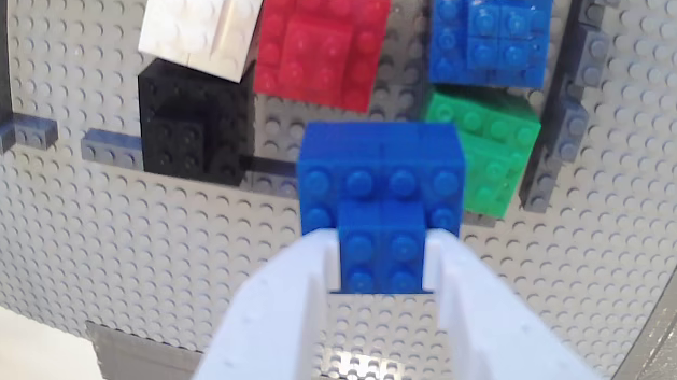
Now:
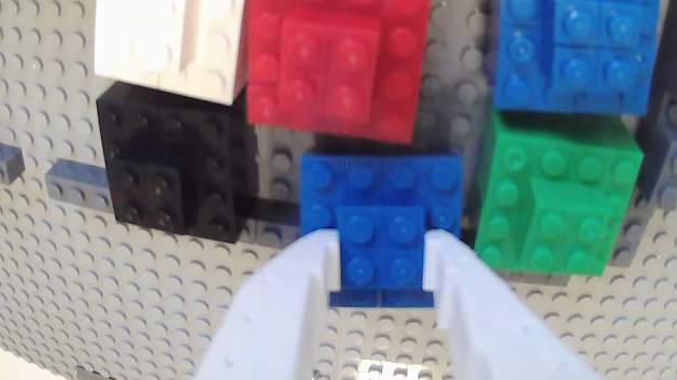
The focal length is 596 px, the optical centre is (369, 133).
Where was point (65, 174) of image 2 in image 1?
[97, 139]
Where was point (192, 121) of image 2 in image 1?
[213, 90]
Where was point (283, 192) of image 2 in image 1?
[273, 150]
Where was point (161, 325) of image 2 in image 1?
[167, 272]
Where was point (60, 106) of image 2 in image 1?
[97, 84]
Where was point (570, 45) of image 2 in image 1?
[479, 36]
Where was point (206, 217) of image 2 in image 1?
[218, 165]
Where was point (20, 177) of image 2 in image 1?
[54, 145]
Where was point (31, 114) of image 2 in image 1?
[69, 91]
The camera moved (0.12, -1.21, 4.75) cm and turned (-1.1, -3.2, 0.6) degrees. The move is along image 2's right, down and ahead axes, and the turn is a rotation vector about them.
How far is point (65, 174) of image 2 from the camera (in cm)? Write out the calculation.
Match in image 1: (97, 139)
Lens distortion: too large to triangulate
Depth ≈ 14.4 cm
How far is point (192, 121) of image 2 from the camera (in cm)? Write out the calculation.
Match in image 1: (213, 90)
Lens distortion: too large to triangulate
Depth ≈ 11.7 cm
